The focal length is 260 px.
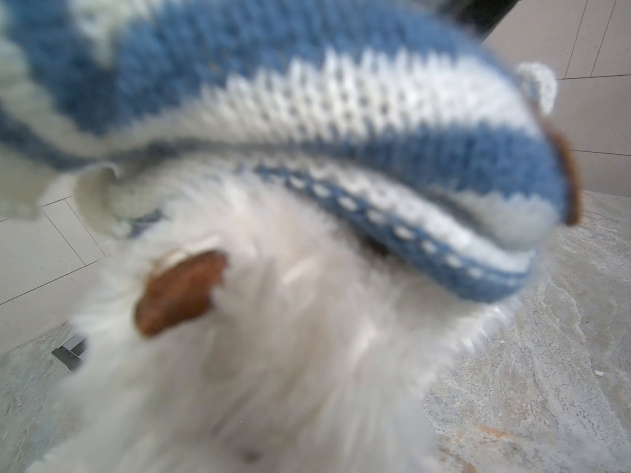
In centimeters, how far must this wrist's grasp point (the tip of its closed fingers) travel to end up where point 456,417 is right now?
24.7

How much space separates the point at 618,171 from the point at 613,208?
0.417 ft

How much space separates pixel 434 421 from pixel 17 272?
0.697 meters

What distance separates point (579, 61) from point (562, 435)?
24.18 inches

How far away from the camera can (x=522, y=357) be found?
29.3 cm

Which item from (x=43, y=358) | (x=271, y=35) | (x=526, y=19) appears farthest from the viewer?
(x=526, y=19)

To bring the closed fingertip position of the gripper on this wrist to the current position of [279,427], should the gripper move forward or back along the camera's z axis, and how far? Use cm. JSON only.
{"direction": "back", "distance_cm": 4.2}

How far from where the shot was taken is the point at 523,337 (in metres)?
0.312

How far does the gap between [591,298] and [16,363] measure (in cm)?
88.2

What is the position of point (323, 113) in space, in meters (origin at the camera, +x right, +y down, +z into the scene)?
(0.001, -0.018, 0.043)

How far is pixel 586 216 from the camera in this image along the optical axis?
0.465 meters

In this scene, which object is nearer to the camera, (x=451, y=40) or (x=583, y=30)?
(x=451, y=40)

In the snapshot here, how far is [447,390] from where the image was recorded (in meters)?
0.280

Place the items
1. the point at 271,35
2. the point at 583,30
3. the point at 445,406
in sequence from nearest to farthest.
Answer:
the point at 271,35 < the point at 445,406 < the point at 583,30

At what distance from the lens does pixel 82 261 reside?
509 millimetres

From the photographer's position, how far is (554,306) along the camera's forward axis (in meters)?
0.338

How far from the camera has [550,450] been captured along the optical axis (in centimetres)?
22.6

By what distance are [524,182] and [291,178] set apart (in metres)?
0.041

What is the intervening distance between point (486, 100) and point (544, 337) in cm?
37.7

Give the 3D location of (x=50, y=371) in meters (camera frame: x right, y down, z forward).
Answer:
(-0.429, 0.203, 0.403)

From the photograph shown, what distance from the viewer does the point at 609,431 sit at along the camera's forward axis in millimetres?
231

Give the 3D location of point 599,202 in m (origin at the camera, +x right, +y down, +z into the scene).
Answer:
(0.504, -0.056, 0.490)

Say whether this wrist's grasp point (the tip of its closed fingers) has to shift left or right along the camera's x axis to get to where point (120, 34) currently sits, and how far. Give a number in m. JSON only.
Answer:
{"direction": "left", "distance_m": 0.028}

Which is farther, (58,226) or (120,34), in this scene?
(58,226)

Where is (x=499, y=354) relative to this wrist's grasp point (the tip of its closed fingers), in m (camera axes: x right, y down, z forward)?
(0.213, 0.070, 0.210)

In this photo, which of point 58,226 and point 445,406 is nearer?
point 445,406

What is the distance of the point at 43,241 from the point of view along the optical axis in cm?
46.8
